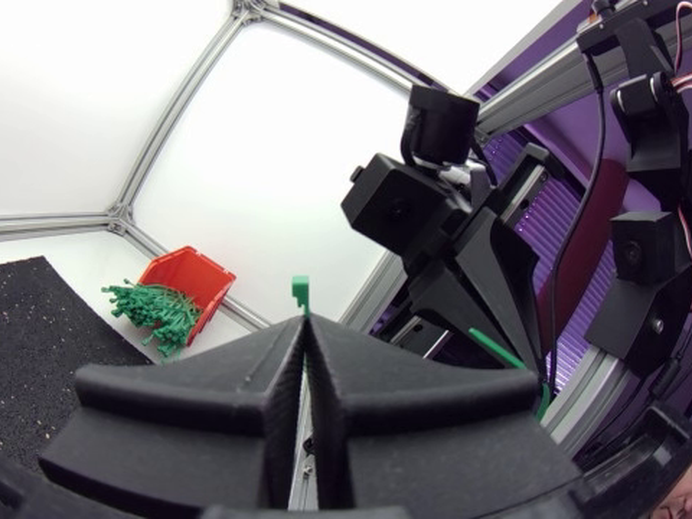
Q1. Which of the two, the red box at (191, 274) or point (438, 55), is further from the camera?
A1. The red box at (191, 274) is more distant.

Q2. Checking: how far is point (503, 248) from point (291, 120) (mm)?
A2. Best guess: 745 millimetres.

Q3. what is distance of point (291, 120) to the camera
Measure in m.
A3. 0.778 metres from the camera.

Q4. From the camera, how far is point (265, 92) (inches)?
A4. Somewhere near 30.1 inches.

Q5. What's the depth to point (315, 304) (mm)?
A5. Roughly 852 millimetres from the viewpoint.

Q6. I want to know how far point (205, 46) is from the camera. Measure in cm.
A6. Depth: 70.5 centimetres.

